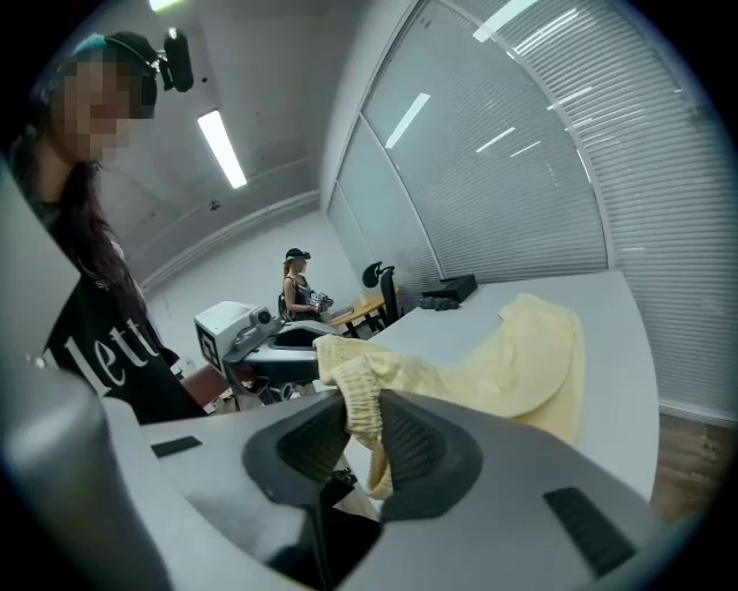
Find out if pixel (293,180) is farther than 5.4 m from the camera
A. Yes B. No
B
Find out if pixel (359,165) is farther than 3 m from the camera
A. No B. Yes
A
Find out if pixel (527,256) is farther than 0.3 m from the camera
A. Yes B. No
A
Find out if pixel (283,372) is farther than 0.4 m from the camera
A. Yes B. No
B
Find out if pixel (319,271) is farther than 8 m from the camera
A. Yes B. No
B
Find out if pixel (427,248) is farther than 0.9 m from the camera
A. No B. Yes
B
